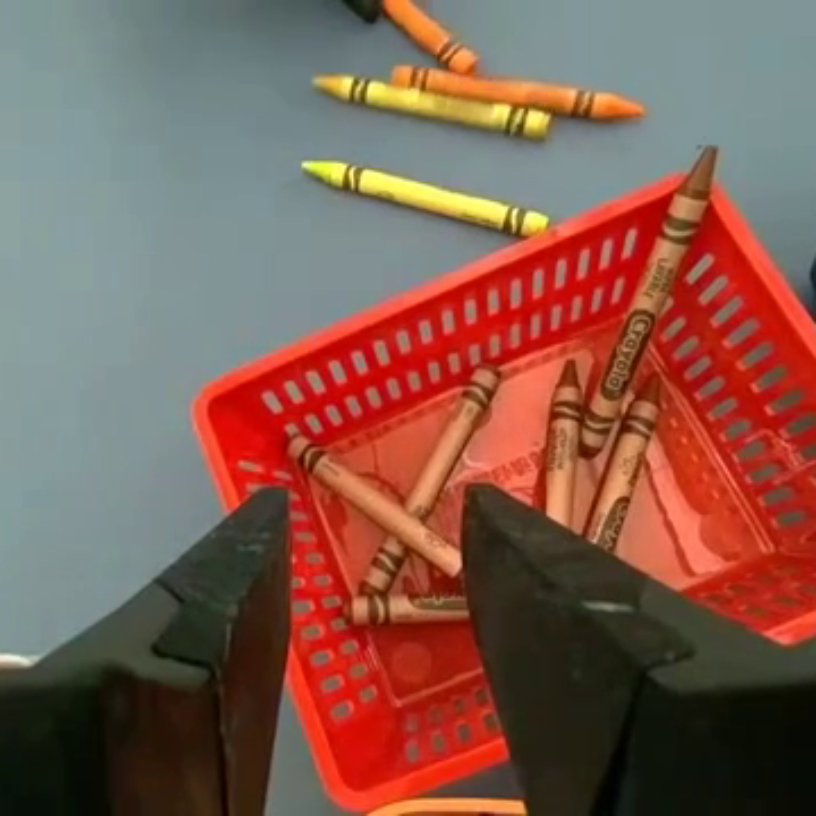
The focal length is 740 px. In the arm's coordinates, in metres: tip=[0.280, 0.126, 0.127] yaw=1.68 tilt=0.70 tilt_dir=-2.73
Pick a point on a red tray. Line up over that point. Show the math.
Red tray: at (792, 524)
Where the gripper would land: (437, 586)
Error right in the picture ~ 0.098 m
Error up in the picture ~ 0.016 m
Picture right, in the arm's axes = (cos(yaw), sin(yaw)) = (cos(1.68), sin(1.68)) = (-0.109, 0.994)
Picture up, in the arm's axes = (-sin(yaw), cos(yaw)) = (-0.994, -0.109)
Move = error right * picture right + error up * picture up = 0.098 * (-0.109, 0.994) + 0.016 * (-0.994, -0.109) = (-0.027, 0.096) m
New position = tip + move = (0.280, 0.126) + (-0.027, 0.096) = (0.253, 0.222) m
Distance to move = sqrt((-0.027)**2 + 0.096**2) = 0.100 m
Lined up to begin with (within 0.02 m)? 0.100 >= 0.02, so no
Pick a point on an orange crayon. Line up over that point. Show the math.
Orange crayon: at (579, 103)
Where the gripper would land: (437, 586)
Error right in the picture ~ 0.058 m
Error up in the picture ~ 0.170 m
Picture right, in the arm's axes = (cos(yaw), sin(yaw)) = (cos(1.68), sin(1.68)) = (-0.109, 0.994)
Picture up, in the arm's axes = (-sin(yaw), cos(yaw)) = (-0.994, -0.109)
Move = error right * picture right + error up * picture up = 0.058 * (-0.109, 0.994) + 0.170 * (-0.994, -0.109) = (-0.175, 0.039) m
New position = tip + move = (0.280, 0.126) + (-0.175, 0.039) = (0.105, 0.165) m
Distance to move = sqrt((-0.175)**2 + 0.039**2) = 0.179 m
Lined up to begin with (within 0.02 m)? 0.179 >= 0.02, so no
